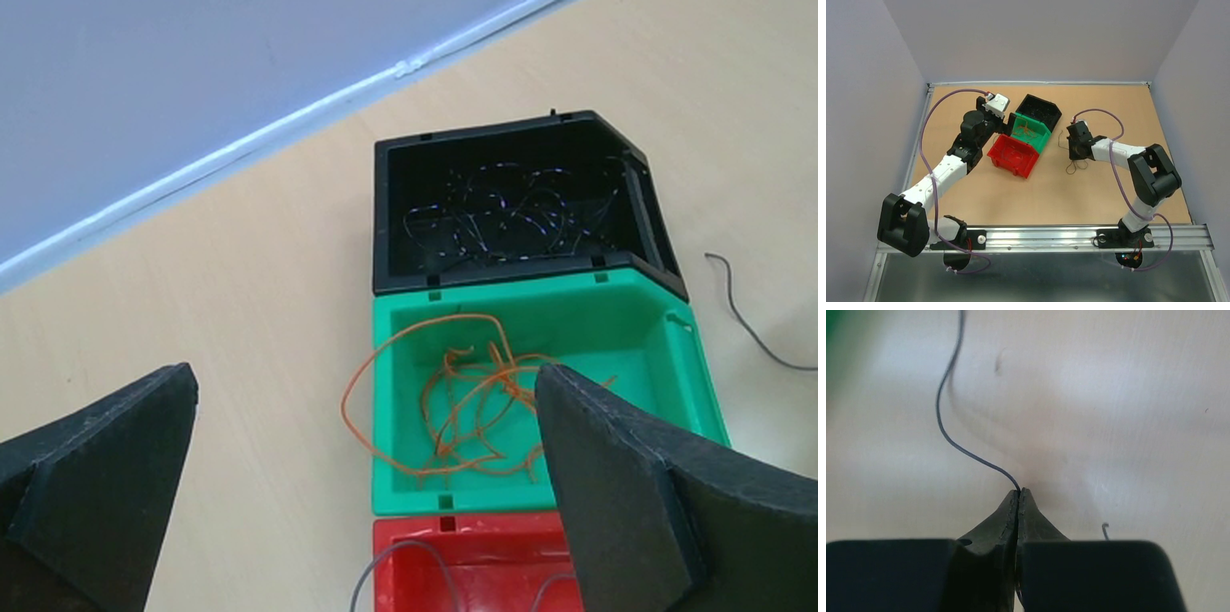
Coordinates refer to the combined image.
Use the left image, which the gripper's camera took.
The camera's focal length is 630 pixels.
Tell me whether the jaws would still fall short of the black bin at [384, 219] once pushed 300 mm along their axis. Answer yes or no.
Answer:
no
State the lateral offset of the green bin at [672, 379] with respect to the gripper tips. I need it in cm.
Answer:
right by 15.8 cm
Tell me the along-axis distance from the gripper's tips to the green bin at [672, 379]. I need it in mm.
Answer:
98 mm
